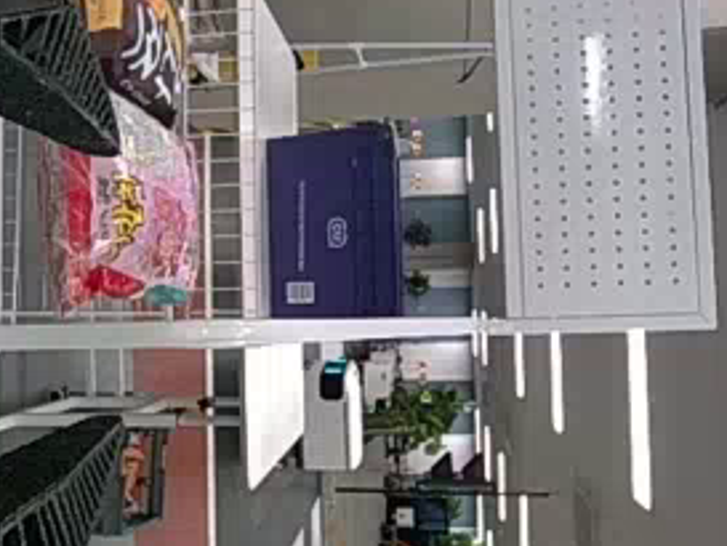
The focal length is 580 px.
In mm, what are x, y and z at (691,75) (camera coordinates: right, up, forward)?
(360, 217, 649)

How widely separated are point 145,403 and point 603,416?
4.255 metres

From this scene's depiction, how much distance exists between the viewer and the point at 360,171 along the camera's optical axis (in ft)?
4.699

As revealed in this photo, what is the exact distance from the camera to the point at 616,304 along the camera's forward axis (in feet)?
2.091

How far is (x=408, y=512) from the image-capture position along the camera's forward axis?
1024.9 centimetres

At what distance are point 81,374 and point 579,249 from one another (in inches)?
72.43

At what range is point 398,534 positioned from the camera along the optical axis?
33.544ft

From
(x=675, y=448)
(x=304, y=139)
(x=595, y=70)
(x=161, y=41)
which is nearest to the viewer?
(x=161, y=41)

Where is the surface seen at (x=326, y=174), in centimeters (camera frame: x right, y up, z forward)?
(-9.5, 24.6, 144.8)

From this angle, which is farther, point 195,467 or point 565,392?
point 565,392

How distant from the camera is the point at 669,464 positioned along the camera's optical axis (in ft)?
11.898

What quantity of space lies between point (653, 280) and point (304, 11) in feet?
6.981

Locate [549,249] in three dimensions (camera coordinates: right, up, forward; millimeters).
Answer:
(204, 26, 643)

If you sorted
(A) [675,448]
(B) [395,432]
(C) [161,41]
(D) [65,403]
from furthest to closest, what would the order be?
(B) [395,432], (A) [675,448], (D) [65,403], (C) [161,41]

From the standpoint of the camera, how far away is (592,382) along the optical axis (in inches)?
204.75

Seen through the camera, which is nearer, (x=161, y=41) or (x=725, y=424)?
(x=161, y=41)

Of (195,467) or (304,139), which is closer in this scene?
(304,139)

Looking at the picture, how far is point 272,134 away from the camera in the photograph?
60.75 inches

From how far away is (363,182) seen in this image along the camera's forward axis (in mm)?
1431

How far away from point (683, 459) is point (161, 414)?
125.61 inches

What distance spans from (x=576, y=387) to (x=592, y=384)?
0.538m

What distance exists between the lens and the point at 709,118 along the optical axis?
3013mm

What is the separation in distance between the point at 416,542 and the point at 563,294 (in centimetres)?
1077.5
